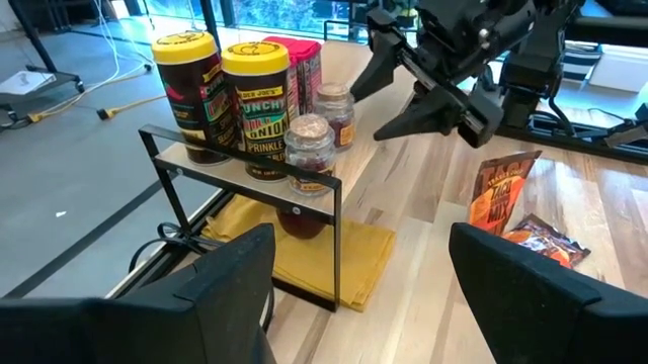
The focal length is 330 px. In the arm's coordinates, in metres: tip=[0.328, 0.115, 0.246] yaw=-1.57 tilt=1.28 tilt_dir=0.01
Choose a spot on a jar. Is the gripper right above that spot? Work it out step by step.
Jar: pixel (334, 102)
Going straight down, the gripper lands: below the picture
Error right in the picture ≈ -0.005 m
Error up in the picture ≈ 0.213 m
Picture right, in the arm's axes = (cos(yaw), sin(yaw)) = (cos(-1.57), sin(-1.57)) = (0.001, -1.000)
Picture up, in the arm's axes = (-sin(yaw), cos(yaw)) = (1.000, 0.001)
Move = error right · picture right + error up · picture up = -0.005 · (0.001, -1.000) + 0.213 · (1.000, 0.001) = (0.213, 0.005) m
Goal = tip + move = (0.328, 0.115) + (0.213, 0.005) = (0.541, 0.120) m
Distance to move = √(0.213² + 0.005²) = 0.213 m
Lined up (within 0.02 m)? 0.213 ≥ 0.02, so no
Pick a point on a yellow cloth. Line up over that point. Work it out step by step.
Yellow cloth: pixel (305, 256)
Going straight down, the gripper lands: below the picture
Error right in the picture ≈ -0.042 m
Error up in the picture ≈ 0.195 m
Picture right, in the arm's axes = (cos(yaw), sin(yaw)) = (cos(-1.57), sin(-1.57)) = (0.001, -1.000)
Picture up, in the arm's axes = (-sin(yaw), cos(yaw)) = (1.000, 0.001)
Move = error right · picture right + error up · picture up = -0.042 · (0.001, -1.000) + 0.195 · (1.000, 0.001) = (0.195, 0.042) m
Goal = tip + move = (0.328, 0.115) + (0.195, 0.042) = (0.523, 0.157) m
Distance to move = √(0.195² + 0.042²) = 0.199 m
Lined up before moving (within 0.02 m)? 0.199 ≥ 0.02, so no
